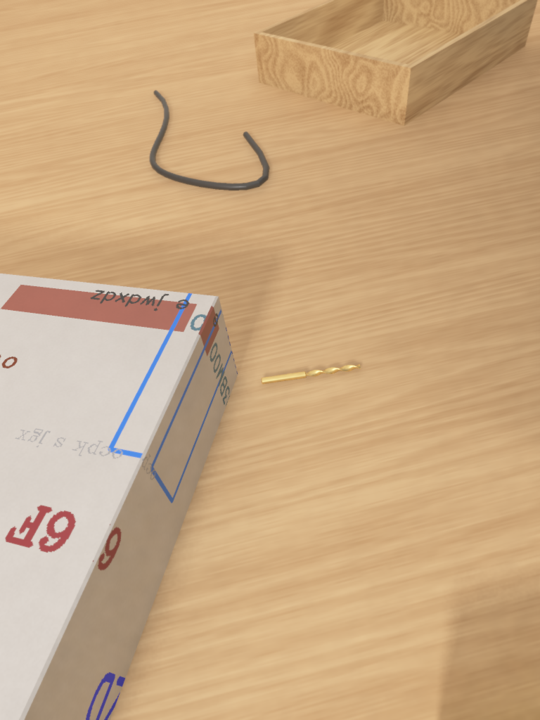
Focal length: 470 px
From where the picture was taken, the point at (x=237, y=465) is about 20.6 centimeters away.
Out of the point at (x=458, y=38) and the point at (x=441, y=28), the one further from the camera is the point at (x=441, y=28).
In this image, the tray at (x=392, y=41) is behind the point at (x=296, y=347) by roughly 25.4 centimeters.
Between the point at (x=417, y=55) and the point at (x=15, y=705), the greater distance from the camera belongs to the point at (x=417, y=55).
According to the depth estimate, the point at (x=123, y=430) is 15.8 centimeters from the camera.
